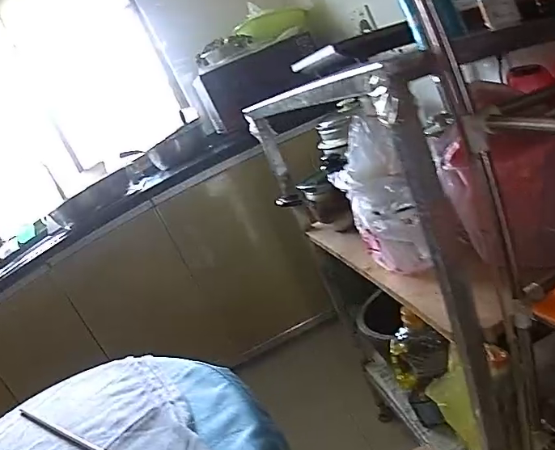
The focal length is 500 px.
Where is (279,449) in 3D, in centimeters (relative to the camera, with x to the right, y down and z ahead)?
(0.2, 23.1, 47.7)

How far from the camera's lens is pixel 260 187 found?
67.12 inches

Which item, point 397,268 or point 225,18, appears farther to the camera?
point 225,18

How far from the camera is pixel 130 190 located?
71.66 inches

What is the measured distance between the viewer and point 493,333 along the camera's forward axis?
504 millimetres

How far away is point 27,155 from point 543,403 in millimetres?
2284

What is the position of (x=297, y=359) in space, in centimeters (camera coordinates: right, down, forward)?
(7.3, 48.9, 177.1)

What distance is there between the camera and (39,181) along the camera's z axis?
7.139 ft

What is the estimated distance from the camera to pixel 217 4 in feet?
7.013

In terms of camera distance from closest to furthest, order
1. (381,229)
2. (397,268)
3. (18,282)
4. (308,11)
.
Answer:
(381,229) → (397,268) → (18,282) → (308,11)

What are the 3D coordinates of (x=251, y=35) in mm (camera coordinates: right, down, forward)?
(-98, -731, 1804)

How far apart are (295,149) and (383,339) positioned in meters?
0.888

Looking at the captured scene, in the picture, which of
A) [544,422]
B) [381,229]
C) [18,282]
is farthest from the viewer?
[18,282]

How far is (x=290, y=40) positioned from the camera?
181.3 cm

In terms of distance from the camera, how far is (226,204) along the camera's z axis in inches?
66.71

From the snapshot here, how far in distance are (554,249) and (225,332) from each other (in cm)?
140.3

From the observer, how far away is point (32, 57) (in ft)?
6.732

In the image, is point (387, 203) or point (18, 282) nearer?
point (387, 203)

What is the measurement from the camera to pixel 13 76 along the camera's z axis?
2.047 meters

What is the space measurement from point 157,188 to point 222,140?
34.1 centimetres

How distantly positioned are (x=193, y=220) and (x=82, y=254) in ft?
1.334

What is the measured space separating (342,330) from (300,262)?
0.312 meters

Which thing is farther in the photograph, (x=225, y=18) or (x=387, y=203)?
(x=225, y=18)
